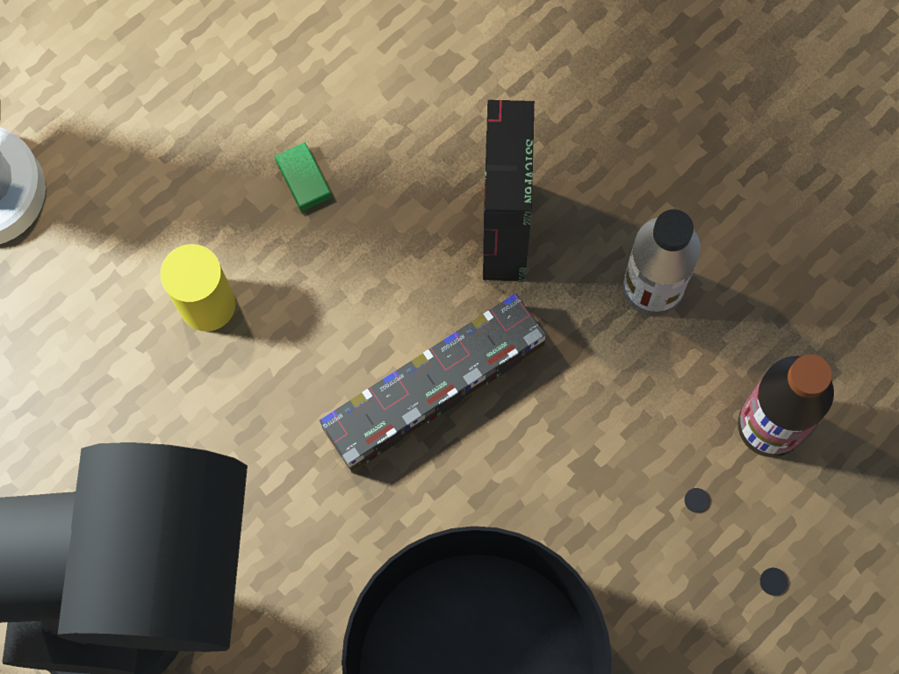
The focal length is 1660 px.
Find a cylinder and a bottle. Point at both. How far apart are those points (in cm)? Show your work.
Cylinder: pixel (197, 287), depth ~ 133.6 cm
Bottle: pixel (661, 263), depth ~ 130.1 cm
Difference in the image plane ~ 36.9 cm
Depth difference = 133.6 - 130.1 = 3.5 cm
Total distance = sqrt(difference in the image plane**2 + depth difference**2) = sqrt(36.9**2 + 3.5**2) = 37.1 cm
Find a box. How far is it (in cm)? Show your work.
Position in the image: (433, 383)
Edges: (334, 447), (533, 316)
Apparent size = sqrt((533 - 334)**2 + (447 - 316)**2) = 238 px
True size ~ 19.7 cm
Distance from the camera = focal length * true size / apparent size = 1660 * 19.7 / 238 = 137.4 cm
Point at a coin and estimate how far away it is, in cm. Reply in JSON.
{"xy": [696, 499], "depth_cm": 137.1}
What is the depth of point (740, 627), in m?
1.344
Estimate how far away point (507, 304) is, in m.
1.380
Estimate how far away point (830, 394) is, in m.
1.260
